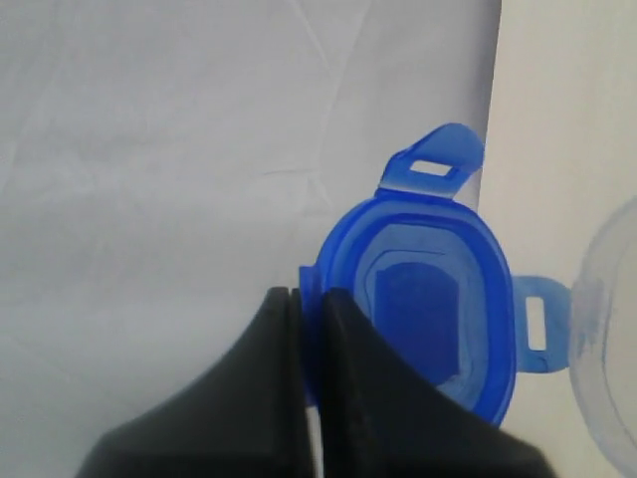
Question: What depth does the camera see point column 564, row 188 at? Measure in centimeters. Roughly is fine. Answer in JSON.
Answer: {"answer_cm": 39}

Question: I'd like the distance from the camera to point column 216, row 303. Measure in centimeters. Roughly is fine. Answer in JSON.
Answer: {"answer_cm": 47}

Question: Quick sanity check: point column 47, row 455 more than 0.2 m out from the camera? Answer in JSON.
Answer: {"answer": true}

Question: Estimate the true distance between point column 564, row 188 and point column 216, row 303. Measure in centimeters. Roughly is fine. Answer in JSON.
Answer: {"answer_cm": 32}

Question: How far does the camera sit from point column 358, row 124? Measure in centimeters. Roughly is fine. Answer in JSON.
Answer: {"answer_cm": 51}

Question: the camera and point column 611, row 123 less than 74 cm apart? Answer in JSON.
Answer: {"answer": true}

